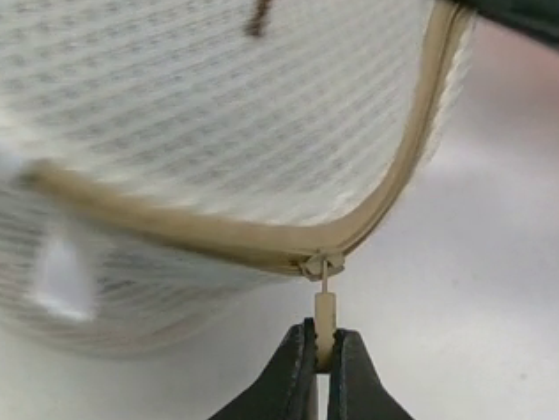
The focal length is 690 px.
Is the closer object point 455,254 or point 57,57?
point 57,57

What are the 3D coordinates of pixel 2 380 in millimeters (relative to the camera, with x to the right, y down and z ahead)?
(-102, 63, 263)

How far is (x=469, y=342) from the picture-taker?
368mm

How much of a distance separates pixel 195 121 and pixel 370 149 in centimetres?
4.3

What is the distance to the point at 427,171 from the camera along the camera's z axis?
39.3cm

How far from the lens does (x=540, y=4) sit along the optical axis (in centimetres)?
19.3

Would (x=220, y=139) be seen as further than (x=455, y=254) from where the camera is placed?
No

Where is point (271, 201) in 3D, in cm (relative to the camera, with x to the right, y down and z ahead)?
(-0.1, -0.2, 14.4)

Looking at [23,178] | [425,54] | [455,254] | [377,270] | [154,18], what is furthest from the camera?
[455,254]

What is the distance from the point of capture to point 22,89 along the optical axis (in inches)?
4.98

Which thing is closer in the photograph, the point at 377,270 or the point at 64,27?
the point at 64,27

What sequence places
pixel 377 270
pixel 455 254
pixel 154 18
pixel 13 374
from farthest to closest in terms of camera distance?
pixel 455 254
pixel 377 270
pixel 13 374
pixel 154 18

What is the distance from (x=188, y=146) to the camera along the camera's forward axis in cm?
13.8

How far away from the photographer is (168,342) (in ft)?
0.97

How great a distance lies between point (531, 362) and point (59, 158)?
1.090 feet

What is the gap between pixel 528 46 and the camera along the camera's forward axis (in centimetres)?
47.3

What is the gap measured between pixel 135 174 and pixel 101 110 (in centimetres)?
1.3

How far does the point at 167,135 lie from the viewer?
0.448ft

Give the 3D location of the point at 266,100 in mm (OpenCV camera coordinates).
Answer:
(-2, -23, 150)

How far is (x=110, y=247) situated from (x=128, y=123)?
0.91 inches

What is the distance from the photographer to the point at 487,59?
0.45m

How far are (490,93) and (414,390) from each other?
20.5 centimetres

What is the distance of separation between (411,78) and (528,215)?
0.916ft
